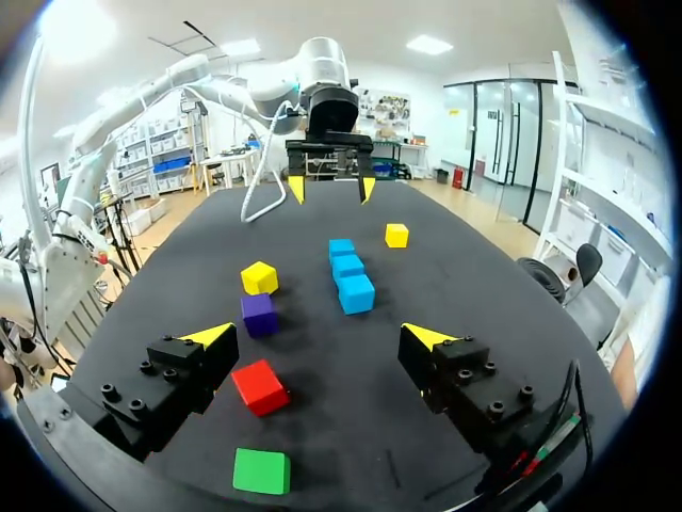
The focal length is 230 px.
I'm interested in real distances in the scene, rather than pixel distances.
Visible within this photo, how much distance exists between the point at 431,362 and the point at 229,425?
154 mm

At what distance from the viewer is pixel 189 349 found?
0.210 ft

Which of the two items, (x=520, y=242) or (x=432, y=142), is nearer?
(x=520, y=242)

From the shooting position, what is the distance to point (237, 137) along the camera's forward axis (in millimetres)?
3697

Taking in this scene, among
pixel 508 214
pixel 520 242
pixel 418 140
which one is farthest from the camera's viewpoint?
pixel 418 140

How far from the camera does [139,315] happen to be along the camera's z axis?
0.20 meters

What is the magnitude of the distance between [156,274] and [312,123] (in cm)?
33.6

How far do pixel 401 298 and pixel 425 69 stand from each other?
5432mm

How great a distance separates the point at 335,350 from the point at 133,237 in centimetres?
316.5

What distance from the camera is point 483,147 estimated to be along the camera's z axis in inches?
124.79

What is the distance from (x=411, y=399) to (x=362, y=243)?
0.26 metres

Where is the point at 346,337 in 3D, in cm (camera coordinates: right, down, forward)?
(2.0, 8.7, 20.6)

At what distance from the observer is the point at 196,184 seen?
11.968ft

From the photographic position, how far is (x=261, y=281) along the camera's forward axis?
0.24 m

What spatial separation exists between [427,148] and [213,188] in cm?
452.7

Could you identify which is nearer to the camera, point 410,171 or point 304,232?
point 304,232

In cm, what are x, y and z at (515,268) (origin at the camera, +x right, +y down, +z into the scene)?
(33.3, 3.6, 29.4)

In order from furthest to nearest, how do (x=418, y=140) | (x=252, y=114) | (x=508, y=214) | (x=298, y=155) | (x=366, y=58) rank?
1. (x=418, y=140)
2. (x=366, y=58)
3. (x=508, y=214)
4. (x=252, y=114)
5. (x=298, y=155)

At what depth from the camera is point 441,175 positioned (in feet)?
13.69

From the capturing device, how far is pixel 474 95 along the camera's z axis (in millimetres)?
2869

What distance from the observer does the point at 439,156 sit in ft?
14.53

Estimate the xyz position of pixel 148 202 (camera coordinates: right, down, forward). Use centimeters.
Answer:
(-282.9, -73.0, 271.1)

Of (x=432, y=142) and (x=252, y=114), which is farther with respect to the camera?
(x=432, y=142)
